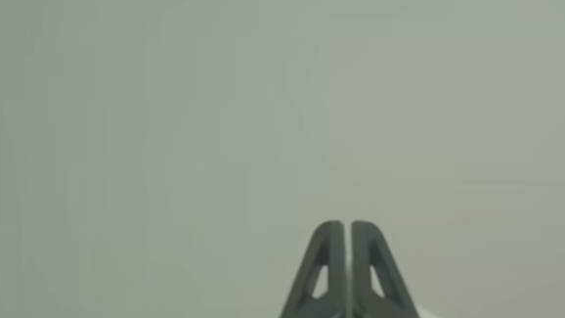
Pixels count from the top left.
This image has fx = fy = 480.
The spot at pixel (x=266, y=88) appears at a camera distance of 12 inches.
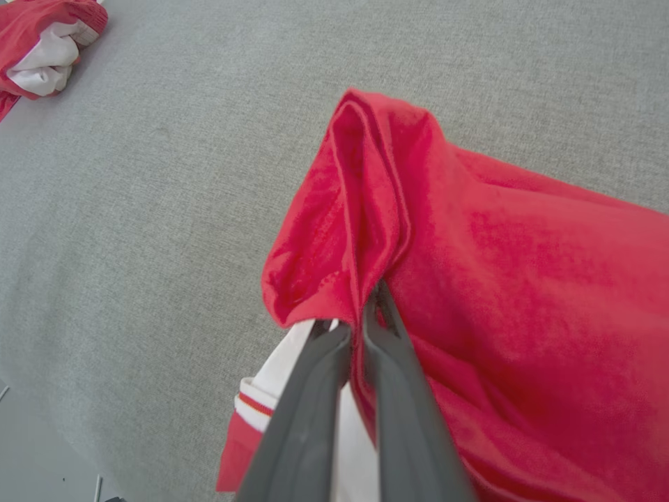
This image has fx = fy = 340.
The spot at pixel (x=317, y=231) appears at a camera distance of 5 inches.
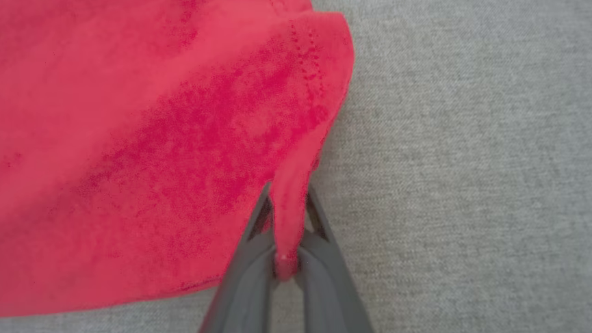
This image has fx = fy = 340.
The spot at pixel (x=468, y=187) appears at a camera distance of 5 inches.
